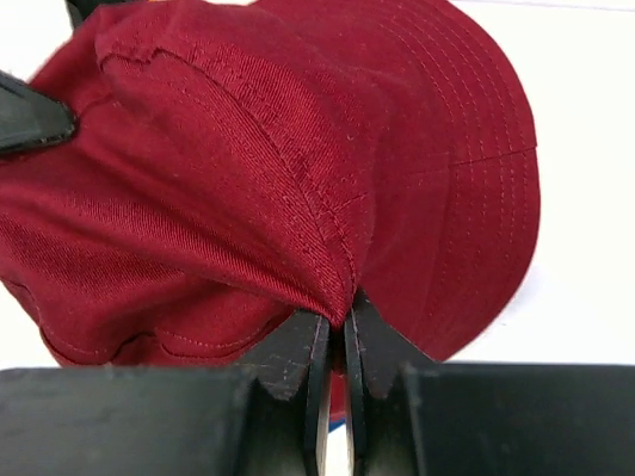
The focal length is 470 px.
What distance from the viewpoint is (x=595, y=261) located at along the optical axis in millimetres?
358

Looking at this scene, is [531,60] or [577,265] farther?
[531,60]

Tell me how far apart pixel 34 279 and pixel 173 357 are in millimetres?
53

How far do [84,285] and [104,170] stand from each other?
41 mm

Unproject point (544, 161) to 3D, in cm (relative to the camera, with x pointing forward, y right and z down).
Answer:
(38.4, 19.2, -6.4)

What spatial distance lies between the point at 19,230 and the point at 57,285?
0.024m

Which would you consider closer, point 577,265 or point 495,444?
point 495,444

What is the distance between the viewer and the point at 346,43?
0.184m

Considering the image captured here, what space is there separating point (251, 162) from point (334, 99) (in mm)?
31

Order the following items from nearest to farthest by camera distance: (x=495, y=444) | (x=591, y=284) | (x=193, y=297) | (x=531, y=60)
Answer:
(x=495, y=444), (x=193, y=297), (x=591, y=284), (x=531, y=60)

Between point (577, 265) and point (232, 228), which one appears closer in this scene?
point (232, 228)

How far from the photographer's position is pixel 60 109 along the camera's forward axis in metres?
0.184

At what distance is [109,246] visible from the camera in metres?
0.153

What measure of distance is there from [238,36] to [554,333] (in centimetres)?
32.9

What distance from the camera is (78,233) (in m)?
0.157

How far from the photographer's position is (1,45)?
1.116ft

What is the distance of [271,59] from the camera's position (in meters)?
0.130

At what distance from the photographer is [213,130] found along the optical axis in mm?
127

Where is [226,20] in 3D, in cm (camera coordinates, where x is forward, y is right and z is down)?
(13.6, -2.7, -6.3)

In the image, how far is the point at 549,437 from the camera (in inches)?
1.18

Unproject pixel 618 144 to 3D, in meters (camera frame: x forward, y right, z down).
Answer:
(0.372, 0.249, -0.077)

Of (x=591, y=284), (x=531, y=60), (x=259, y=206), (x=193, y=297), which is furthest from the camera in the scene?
(x=531, y=60)
